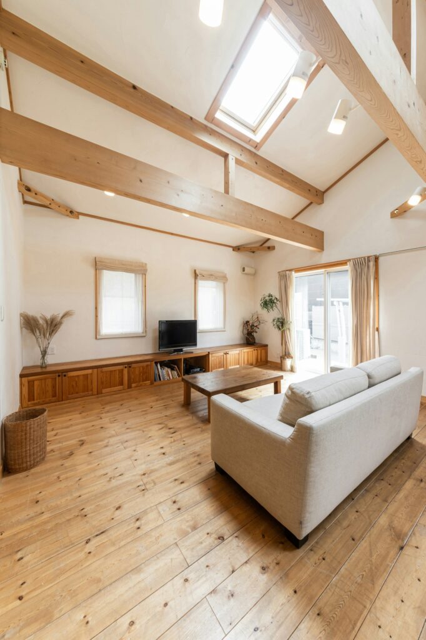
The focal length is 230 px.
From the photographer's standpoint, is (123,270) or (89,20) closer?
(89,20)

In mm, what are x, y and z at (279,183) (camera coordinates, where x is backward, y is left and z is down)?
(-3668, -1045, -2144)

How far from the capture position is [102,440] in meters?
2.36

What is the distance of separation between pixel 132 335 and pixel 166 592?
348 centimetres

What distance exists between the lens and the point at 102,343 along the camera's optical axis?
3920mm

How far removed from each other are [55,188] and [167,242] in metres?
1.88

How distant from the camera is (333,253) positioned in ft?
14.0

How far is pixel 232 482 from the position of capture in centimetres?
179

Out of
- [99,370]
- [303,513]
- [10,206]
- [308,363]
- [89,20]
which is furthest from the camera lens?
[308,363]

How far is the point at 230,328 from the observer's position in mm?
5547

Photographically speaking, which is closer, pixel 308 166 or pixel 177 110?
pixel 177 110

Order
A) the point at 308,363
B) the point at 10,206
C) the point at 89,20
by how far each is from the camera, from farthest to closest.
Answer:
the point at 308,363 → the point at 10,206 → the point at 89,20

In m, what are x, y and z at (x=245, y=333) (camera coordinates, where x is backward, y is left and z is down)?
(-5.79, -0.81, 0.33)

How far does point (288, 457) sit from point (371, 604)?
635mm

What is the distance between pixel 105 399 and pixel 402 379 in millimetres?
3524

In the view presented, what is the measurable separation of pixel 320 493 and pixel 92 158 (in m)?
3.02

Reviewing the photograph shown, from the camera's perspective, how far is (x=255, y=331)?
5742mm

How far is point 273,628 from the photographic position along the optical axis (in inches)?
37.6

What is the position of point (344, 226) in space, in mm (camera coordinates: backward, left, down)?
(-4117, -2319, -1647)

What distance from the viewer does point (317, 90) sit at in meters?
2.72

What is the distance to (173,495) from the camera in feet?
5.45

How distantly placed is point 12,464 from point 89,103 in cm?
342
